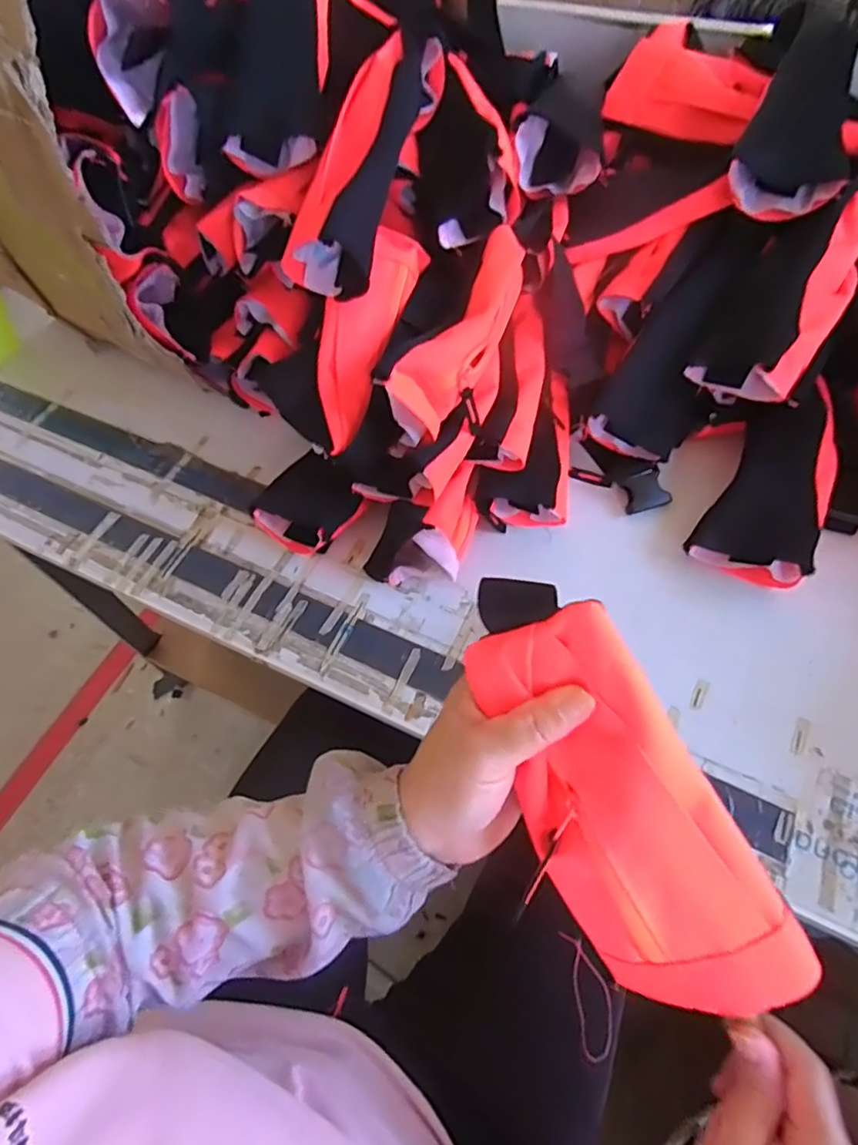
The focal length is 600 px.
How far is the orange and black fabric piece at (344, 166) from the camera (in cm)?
52.1
